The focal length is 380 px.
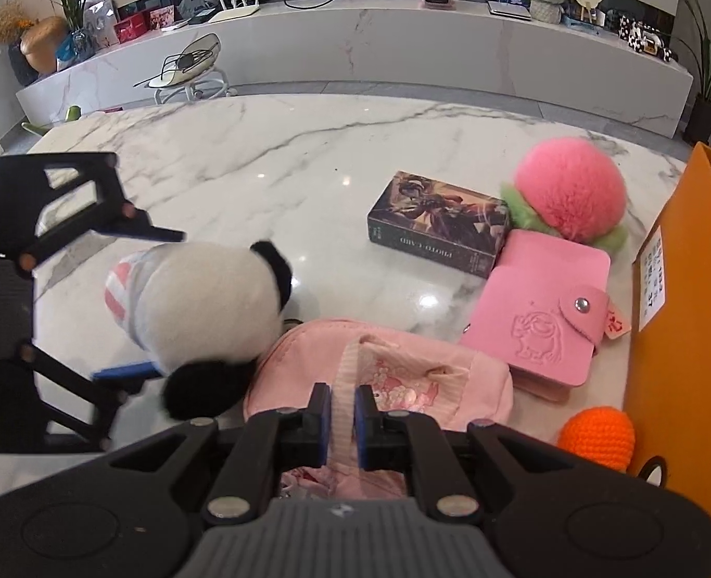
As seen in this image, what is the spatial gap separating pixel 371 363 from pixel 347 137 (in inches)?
10.71

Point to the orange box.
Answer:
[689, 347]

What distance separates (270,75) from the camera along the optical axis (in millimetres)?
1382

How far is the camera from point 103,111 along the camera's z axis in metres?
1.620

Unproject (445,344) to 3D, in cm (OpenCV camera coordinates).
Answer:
(3.9, 2.3, 16.2)

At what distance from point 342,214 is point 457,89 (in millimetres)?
1258

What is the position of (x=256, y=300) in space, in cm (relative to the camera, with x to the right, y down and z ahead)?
(-4.7, 0.5, 18.2)

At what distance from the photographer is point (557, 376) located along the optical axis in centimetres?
17.7

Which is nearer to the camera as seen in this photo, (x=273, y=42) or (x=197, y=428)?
(x=197, y=428)

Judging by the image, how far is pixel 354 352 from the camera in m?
0.153

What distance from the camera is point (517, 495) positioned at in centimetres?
5.6

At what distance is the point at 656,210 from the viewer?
11.10 inches

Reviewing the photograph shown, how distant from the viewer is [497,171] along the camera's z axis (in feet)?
1.036

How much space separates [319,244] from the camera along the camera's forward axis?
276 millimetres

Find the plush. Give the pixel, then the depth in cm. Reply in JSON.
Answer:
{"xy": [205, 310], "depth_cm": 16.7}

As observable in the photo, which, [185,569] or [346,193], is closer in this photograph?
[185,569]

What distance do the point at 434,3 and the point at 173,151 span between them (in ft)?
3.749

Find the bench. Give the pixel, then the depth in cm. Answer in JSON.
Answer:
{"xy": [299, 159], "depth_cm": 34.4}

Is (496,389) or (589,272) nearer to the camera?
(496,389)

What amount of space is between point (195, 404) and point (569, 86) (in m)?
1.509
